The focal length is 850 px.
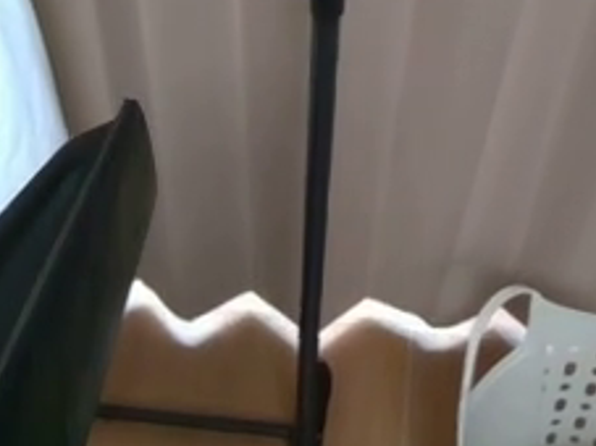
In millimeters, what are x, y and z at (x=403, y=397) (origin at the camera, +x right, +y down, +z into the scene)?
(158, 257, 1251)

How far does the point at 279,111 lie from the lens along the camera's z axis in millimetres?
1073

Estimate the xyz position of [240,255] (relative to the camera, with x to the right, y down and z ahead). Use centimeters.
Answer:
(-8.0, 4.7, 127.1)

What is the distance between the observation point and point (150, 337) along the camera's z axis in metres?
1.318

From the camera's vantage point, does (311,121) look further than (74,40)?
No

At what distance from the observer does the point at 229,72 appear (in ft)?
3.406

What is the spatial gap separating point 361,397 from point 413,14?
0.581m

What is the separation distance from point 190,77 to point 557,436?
0.648 m

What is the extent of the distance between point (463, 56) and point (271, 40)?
226 mm

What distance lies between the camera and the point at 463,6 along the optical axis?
3.024ft

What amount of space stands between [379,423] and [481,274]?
0.260 m

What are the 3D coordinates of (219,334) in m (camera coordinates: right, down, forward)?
(-0.115, 0.169, 1.327)

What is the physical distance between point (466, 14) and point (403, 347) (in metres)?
0.580

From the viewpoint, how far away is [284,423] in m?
1.204

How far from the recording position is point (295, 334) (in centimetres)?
132.2

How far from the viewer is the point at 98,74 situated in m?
1.032

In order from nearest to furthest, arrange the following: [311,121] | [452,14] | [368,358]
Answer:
1. [311,121]
2. [452,14]
3. [368,358]

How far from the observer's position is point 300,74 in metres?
1.025

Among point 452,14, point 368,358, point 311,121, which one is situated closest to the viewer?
point 311,121

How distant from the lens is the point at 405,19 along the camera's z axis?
0.946 m

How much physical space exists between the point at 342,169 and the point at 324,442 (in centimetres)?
38.3
